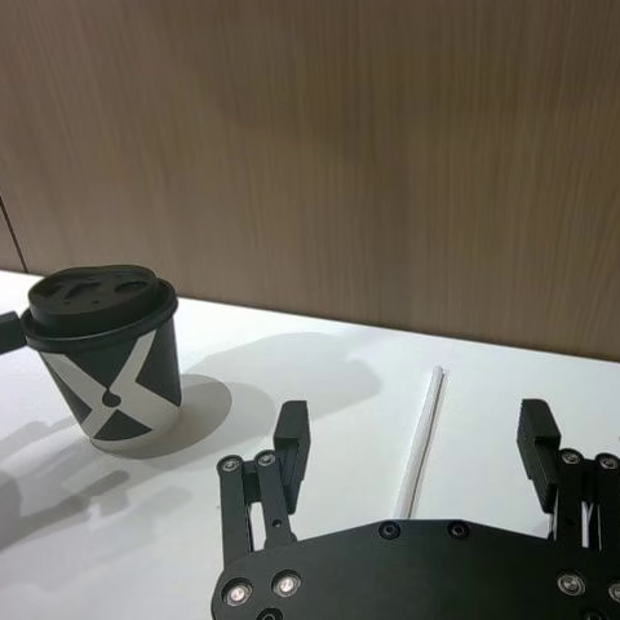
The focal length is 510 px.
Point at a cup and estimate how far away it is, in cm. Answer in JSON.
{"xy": [97, 323], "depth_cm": 28.6}
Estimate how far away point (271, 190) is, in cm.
44.8
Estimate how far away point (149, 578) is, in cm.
25.5
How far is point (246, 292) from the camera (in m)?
0.51
